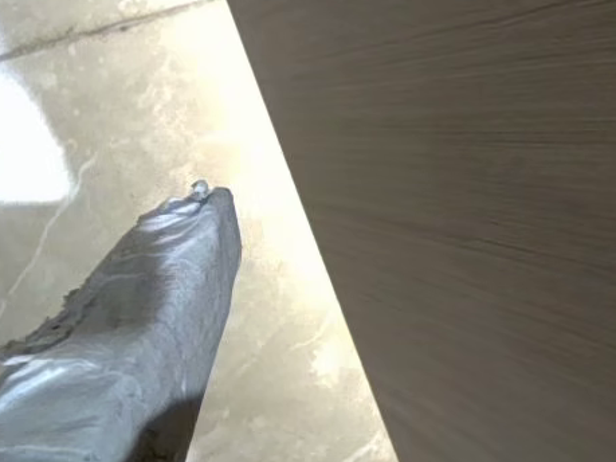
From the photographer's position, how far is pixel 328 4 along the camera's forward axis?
25.2 centimetres

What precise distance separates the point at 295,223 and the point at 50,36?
173 millimetres

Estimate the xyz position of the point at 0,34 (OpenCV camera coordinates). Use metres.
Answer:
(-0.159, -0.105, 0.514)

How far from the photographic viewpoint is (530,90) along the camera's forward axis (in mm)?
168

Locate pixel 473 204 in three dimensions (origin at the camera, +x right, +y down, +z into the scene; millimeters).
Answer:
(41, -7, 213)

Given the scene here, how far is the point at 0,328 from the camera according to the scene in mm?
526

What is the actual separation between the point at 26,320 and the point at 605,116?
44.0cm

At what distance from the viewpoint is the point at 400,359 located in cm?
32.3

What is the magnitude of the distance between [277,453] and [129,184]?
19.4 centimetres

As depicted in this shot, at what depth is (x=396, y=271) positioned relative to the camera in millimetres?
289

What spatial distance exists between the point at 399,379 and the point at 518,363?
0.115 metres

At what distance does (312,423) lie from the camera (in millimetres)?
583

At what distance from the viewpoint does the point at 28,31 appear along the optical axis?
0.518 m

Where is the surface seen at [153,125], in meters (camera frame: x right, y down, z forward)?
(-0.086, -0.061, 0.540)

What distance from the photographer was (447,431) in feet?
1.011

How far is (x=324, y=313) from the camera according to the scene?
582 millimetres

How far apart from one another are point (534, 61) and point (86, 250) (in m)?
0.413

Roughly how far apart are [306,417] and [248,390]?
0.043m
